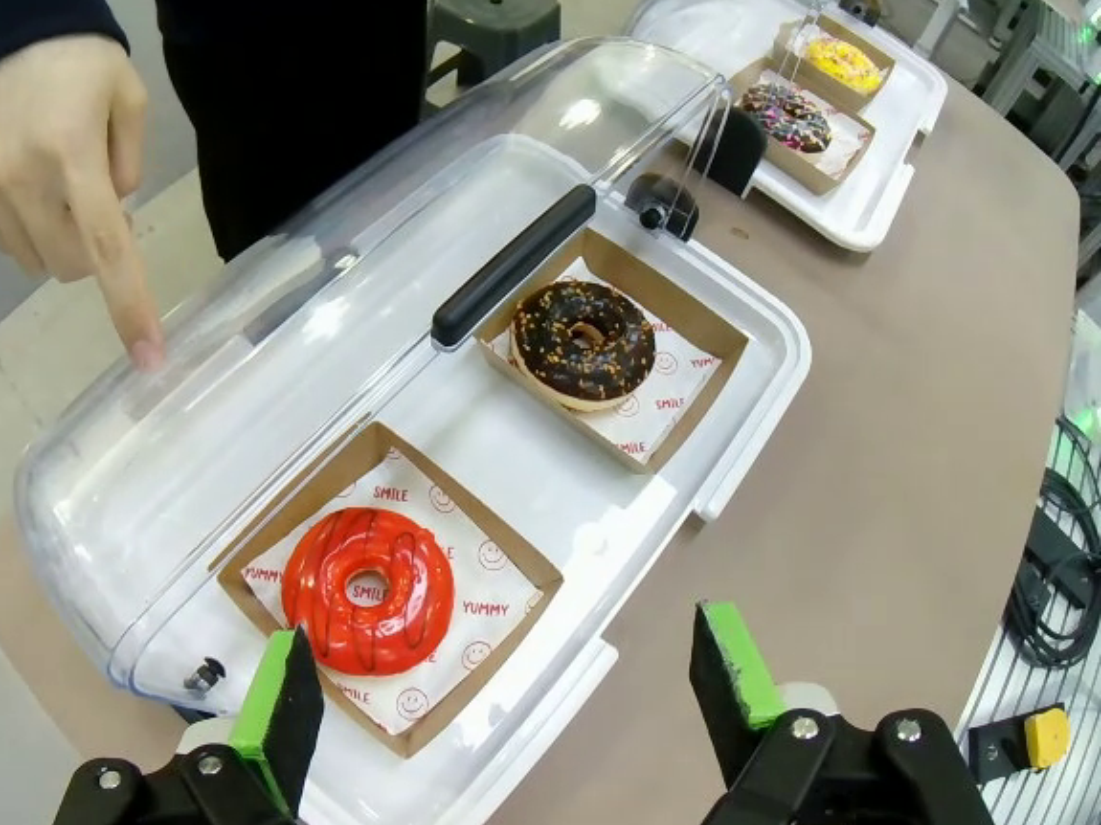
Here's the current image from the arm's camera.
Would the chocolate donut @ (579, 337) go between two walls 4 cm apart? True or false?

false

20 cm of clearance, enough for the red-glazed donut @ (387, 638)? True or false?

true

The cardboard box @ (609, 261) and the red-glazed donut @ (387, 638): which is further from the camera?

cardboard box

